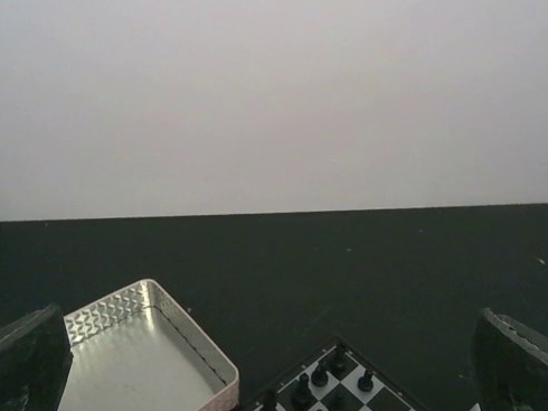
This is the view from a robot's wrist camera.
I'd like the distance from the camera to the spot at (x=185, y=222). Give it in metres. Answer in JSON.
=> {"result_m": 0.692}
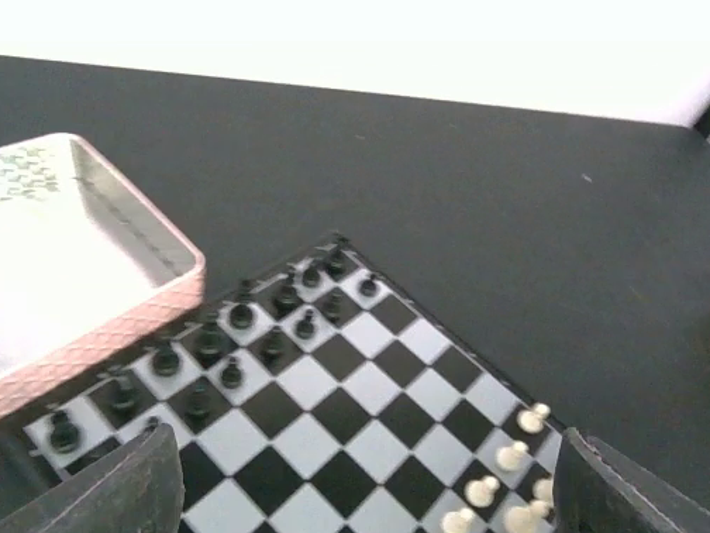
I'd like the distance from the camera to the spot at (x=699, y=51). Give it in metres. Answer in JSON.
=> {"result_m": 0.795}
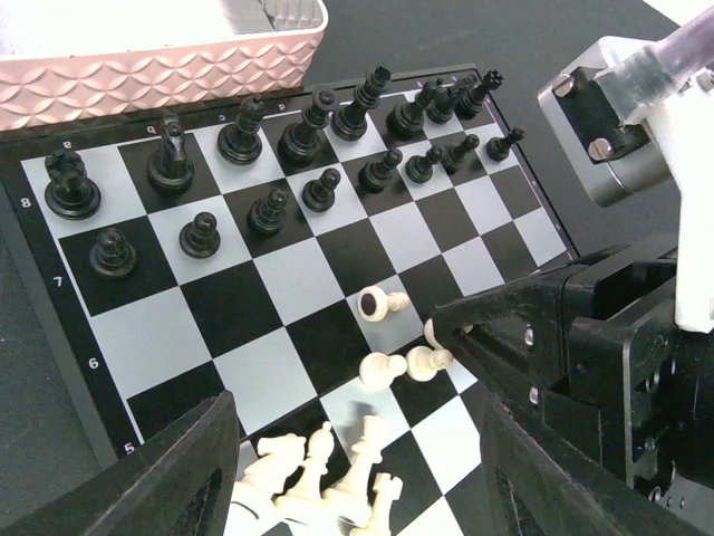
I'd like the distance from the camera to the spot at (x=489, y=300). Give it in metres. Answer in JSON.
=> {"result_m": 0.158}
